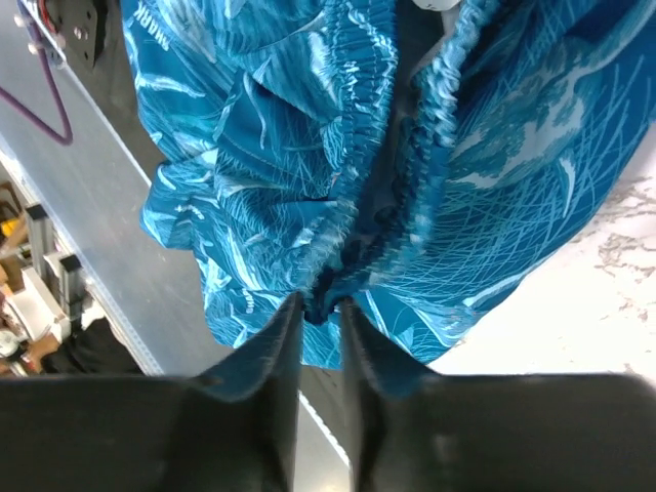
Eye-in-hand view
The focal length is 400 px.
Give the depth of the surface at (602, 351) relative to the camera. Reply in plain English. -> Roughly 7 in from the viewpoint.
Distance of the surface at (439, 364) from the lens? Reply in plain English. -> The depth is 10 in.
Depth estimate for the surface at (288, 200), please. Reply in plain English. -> I'd estimate 8 in.
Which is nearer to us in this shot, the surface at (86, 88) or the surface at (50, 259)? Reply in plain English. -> It's the surface at (86, 88).
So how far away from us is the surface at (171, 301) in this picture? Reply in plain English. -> Somewhere near 19 in.
